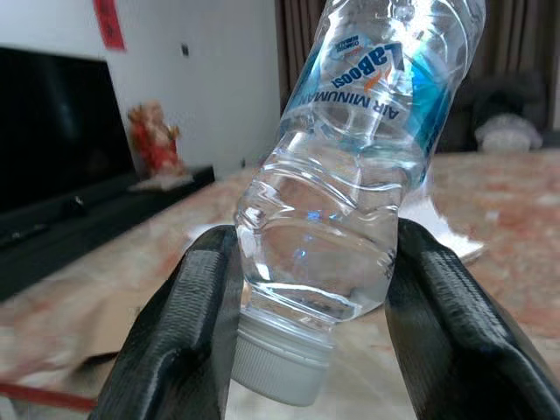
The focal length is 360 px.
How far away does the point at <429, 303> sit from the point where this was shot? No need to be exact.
about 7 centimeters

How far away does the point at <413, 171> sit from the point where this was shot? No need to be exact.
about 10 centimeters

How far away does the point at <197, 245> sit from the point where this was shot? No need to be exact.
about 9 centimeters

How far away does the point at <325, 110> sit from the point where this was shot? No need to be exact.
about 10 centimeters

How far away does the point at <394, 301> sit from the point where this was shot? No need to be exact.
about 9 centimeters

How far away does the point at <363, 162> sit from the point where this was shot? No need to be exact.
about 9 centimeters

